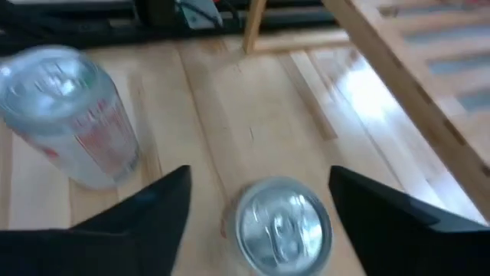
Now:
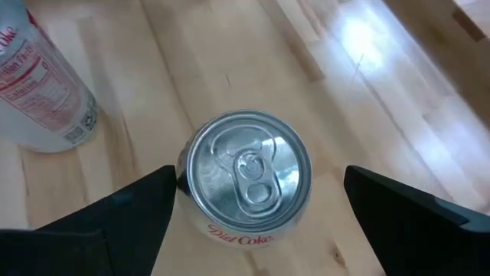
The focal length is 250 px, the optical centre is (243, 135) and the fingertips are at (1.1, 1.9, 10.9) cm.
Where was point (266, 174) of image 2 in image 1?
[296, 233]
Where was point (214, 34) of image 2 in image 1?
[242, 92]
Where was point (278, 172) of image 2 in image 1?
[304, 229]
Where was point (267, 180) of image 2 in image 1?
[297, 238]
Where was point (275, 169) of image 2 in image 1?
[302, 227]
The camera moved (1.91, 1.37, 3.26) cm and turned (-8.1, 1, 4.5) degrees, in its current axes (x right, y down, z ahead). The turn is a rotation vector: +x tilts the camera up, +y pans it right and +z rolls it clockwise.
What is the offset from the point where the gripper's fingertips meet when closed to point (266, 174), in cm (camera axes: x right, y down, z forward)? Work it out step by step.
Same point in image 1: (296, 233)
Lens distortion: small
Without the rotation = (296, 233) rotated by (8.1, -1, -4.5) degrees = (295, 190)
Parallax in x = 295 - 266 = 29 px
Pixels from centre = 295 - 243 = 52 px
Depth = (focal length * move right - pixels from centre * move ahead) / parallax = (250 * 1.91 - 52 * 3.26) / 29 = (477.5 - 169.52) / 29 = 307.98 / 29 = 10.6 cm
Right of the camera = (x - centre x) * depth / focal length = (266 - 243) * 10.6 / 250 = 1.0 cm
Down from the camera = (y - centre y) * depth / focal length = (174 - 135) * 10.6 / 250 = 1.7 cm
From the fingertips = (right, down, depth) - fingertips = (1.0, 1.7, 10.6) - (1.1, 1.9, 10.9) = (-0.1, -0.2, -0.3) cm
Would the fingertips close on that exact spot? yes
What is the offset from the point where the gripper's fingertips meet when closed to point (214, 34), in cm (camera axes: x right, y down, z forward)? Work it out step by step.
Same point in image 1: (242, 92)
Lens distortion: small
Without the rotation = (242, 92) rotated by (8.1, -1, -4.5) degrees = (233, 55)
Parallax in y = 55 - 34 = 21 px
Pixels from centre = 55 - 135 = -80 px
Depth = (focal length * move down - pixels from centre * move ahead) / parallax = (250 * 1.37 - (-80) * 3.26) / 21 = (342.5 - (-260.8)) / 21 = 603.3 / 21 = 28.7 cm
Right of the camera = (x - centre x) * depth / focal length = (214 - 243) * 28.7 / 250 = -3.3 cm
Down from the camera = (y - centre y) * depth / focal length = (34 - 135) * 28.7 / 250 = -11.6 cm
From the fingertips = (right, down, depth) - fingertips = (-3.3, -11.6, 28.7) - (1.1, 1.9, 10.9) = (-4.4, -13.5, 17.8) cm
Would the fingertips close on that exact spot? no
